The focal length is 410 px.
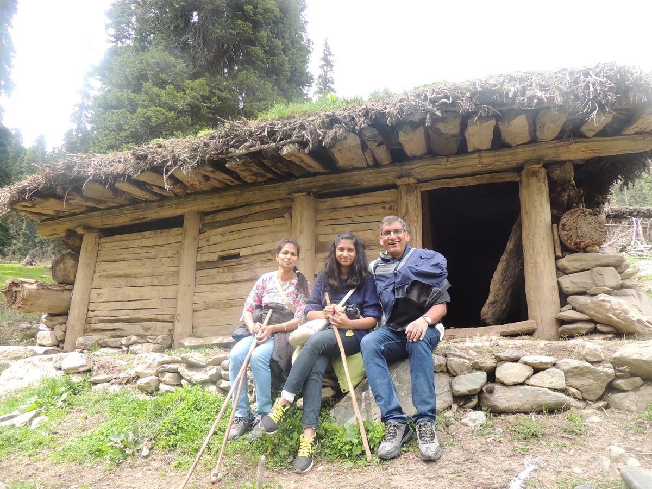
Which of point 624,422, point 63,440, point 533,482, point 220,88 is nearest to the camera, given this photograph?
point 533,482

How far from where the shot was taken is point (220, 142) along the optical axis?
4852 mm

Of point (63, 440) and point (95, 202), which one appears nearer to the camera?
point (63, 440)

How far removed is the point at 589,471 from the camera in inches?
90.7

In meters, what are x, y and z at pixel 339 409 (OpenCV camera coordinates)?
(0.11, 1.30, 3.26)

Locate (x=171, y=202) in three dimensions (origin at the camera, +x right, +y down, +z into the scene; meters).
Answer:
(-2.40, -0.65, 6.41)

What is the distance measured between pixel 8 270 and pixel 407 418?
2433 cm

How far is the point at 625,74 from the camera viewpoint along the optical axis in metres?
3.72

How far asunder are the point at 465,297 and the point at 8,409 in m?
8.24

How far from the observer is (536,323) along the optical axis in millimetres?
4410

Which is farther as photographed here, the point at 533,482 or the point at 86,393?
the point at 86,393

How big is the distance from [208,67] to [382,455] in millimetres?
12798

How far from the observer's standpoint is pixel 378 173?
5191mm

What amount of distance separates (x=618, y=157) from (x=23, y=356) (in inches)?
331

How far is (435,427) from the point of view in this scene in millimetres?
2934

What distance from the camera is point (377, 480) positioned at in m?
2.43

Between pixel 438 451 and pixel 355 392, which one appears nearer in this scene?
pixel 438 451

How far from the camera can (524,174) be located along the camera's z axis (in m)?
4.78

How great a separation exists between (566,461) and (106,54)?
16021mm

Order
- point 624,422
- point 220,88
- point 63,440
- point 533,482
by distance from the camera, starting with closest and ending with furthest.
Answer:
point 533,482 < point 624,422 < point 63,440 < point 220,88

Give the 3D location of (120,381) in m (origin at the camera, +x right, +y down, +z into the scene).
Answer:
(-2.32, 1.54, 4.66)

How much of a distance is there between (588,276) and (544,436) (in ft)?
7.44

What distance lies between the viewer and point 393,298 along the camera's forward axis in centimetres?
312
